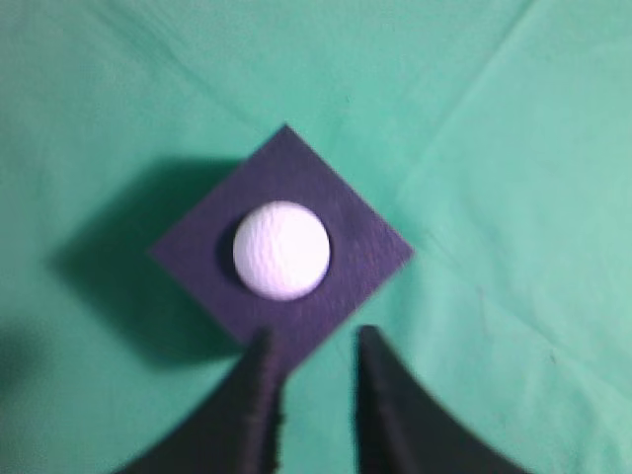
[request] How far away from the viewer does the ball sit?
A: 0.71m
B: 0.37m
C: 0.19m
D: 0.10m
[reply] C: 0.19m
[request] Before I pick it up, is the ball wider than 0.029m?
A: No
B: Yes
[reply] B: Yes
